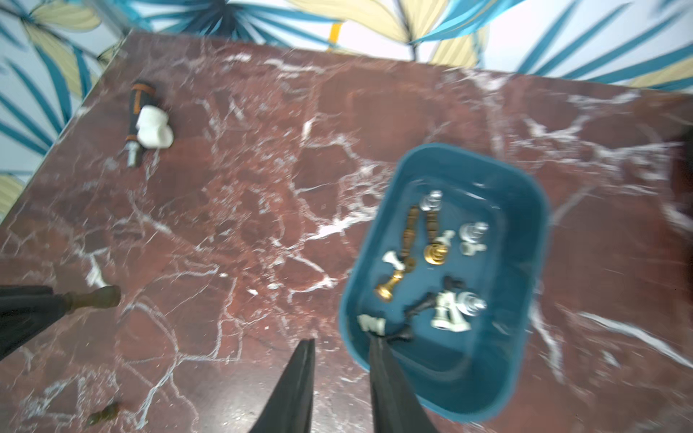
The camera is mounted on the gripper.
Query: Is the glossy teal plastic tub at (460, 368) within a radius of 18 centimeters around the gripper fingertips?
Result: No.
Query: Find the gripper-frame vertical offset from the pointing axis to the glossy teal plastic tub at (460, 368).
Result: Down by 17.6 centimeters.
